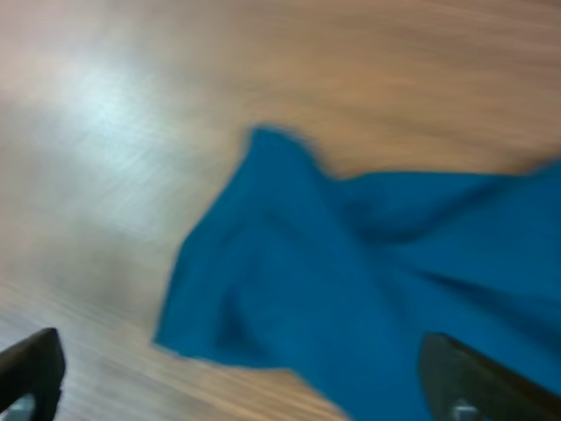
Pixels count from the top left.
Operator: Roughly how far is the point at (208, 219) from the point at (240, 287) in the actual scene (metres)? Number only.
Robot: 0.050
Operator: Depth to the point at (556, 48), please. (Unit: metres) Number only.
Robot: 0.251
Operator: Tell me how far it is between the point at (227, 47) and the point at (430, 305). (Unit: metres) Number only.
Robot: 0.218
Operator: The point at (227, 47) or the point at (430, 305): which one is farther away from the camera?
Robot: point at (227, 47)
